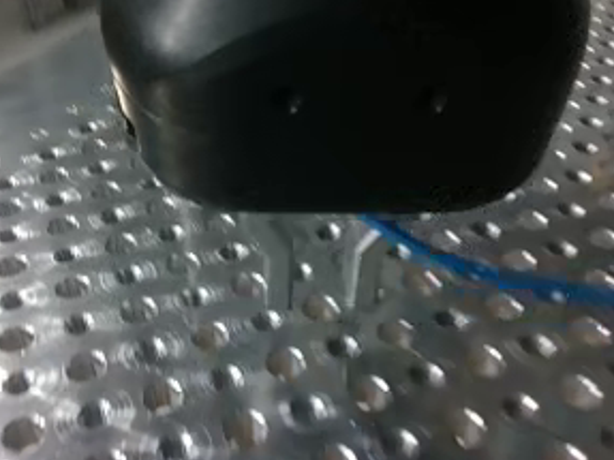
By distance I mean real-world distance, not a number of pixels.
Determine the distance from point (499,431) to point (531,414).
0.4 inches
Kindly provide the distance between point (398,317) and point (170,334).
2.2 inches
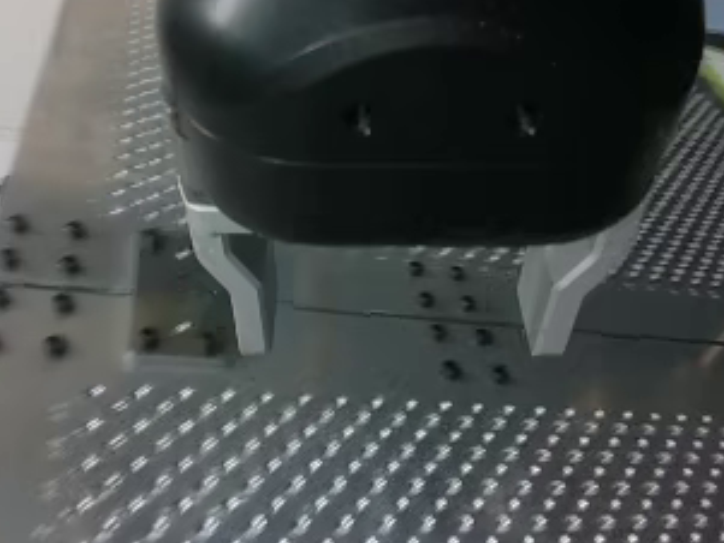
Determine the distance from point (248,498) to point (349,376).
3.8 inches
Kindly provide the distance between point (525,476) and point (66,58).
17.7 inches
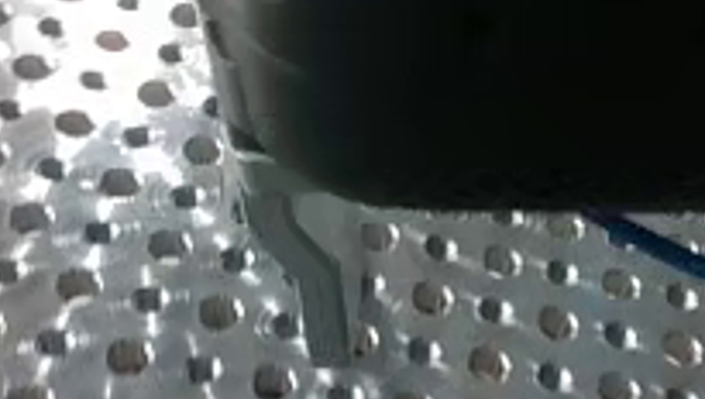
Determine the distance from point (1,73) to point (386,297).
4.1 inches
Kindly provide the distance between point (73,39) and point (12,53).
0.6 inches
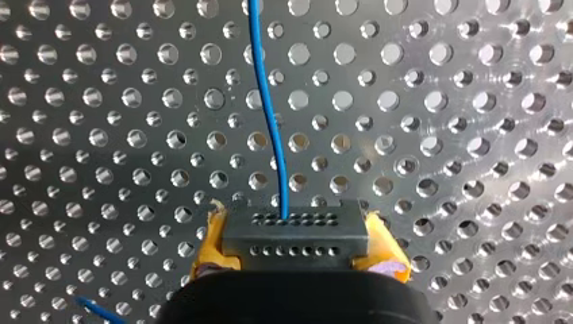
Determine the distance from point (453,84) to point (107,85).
6.2 inches
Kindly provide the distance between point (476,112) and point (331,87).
2.5 inches
